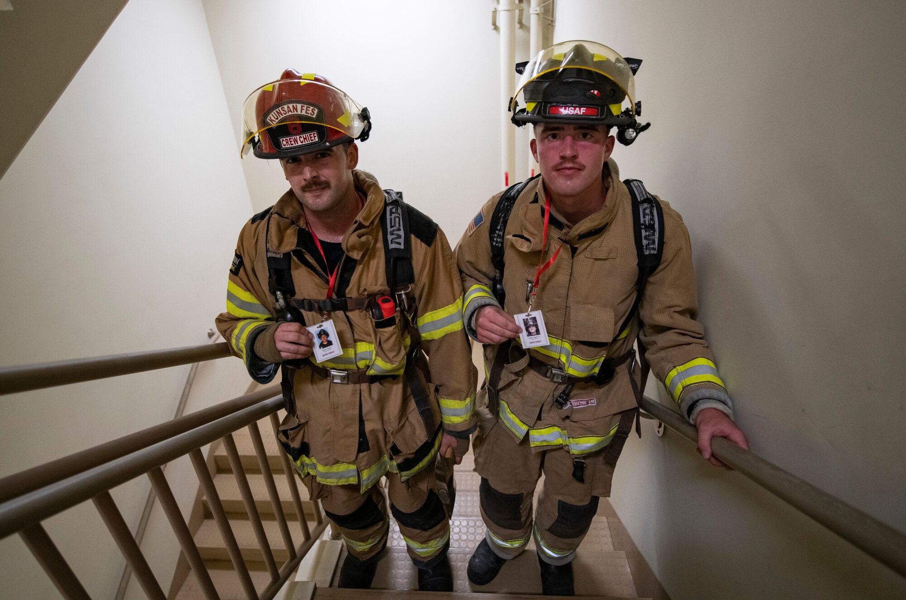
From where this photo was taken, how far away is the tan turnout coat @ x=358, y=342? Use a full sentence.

The z-distance from the camera to the tan turnout coat @ x=358, y=342 is 1.22 m.

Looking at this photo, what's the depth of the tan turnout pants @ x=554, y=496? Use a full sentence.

The tan turnout pants @ x=554, y=496 appear at a camera distance of 1.40 m.

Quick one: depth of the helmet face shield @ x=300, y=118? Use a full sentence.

From the viewpoint of this photo, the helmet face shield @ x=300, y=118 is 1.15 m away.

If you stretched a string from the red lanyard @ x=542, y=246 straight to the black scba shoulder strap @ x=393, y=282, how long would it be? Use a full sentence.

The segment joining the red lanyard @ x=542, y=246 and the black scba shoulder strap @ x=393, y=282 has a length of 0.40 m.

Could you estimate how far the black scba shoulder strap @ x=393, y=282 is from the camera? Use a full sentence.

The camera depth at the black scba shoulder strap @ x=393, y=282 is 1.21 m.

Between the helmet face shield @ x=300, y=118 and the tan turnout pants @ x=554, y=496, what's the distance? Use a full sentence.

The 3D distance between the helmet face shield @ x=300, y=118 and the tan turnout pants @ x=554, y=496 comes to 1.29 m.

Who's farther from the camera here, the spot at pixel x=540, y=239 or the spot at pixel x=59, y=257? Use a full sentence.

Measured from the camera, the farther of the spot at pixel x=540, y=239 and the spot at pixel x=59, y=257 is the spot at pixel x=59, y=257.

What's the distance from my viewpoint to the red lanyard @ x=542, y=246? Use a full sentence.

The camera depth at the red lanyard @ x=542, y=246 is 1.19 m.

